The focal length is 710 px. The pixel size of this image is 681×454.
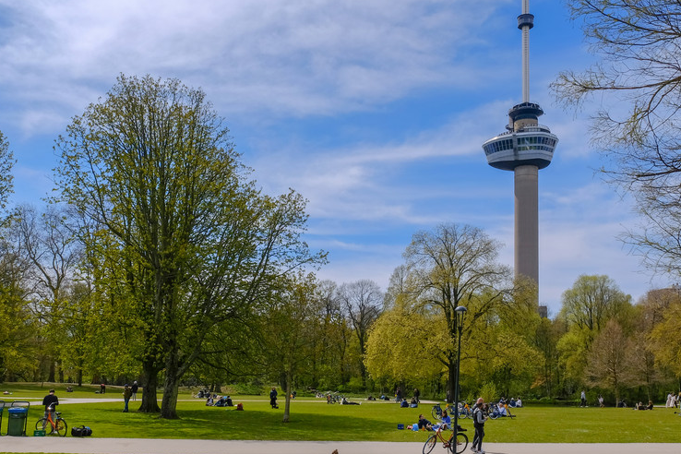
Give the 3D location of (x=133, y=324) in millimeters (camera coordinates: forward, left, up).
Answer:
(32910, 9696, -4584)

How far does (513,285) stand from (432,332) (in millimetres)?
7762

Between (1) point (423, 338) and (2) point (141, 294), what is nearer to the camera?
(2) point (141, 294)

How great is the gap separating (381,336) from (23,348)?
97.6 feet

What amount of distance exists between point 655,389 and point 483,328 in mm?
28948

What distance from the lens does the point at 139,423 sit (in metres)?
30.0

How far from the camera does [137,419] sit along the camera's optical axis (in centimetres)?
3148

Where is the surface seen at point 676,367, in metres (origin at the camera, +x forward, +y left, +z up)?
(54.77, -26.34, -11.05)

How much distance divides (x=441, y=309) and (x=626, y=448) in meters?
31.7

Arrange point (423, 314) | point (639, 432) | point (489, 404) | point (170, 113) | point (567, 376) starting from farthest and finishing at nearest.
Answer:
point (567, 376), point (423, 314), point (489, 404), point (170, 113), point (639, 432)

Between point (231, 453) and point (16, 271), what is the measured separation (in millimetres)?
44123

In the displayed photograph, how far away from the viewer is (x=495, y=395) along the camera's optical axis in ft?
167

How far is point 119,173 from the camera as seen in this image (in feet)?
117

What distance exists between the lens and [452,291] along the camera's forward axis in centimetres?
5356

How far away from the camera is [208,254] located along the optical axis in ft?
112

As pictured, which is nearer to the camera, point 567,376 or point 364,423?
point 364,423

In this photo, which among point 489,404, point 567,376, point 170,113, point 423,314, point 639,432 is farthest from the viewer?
point 567,376

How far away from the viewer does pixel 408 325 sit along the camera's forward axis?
49.3 m

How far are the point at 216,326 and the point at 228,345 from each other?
1.14m

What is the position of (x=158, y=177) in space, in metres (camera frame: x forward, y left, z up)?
(36.03, 9.21, 2.45)

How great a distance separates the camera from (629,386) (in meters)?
62.9

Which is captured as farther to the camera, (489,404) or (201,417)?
(489,404)

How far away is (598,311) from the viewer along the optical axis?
3057 inches
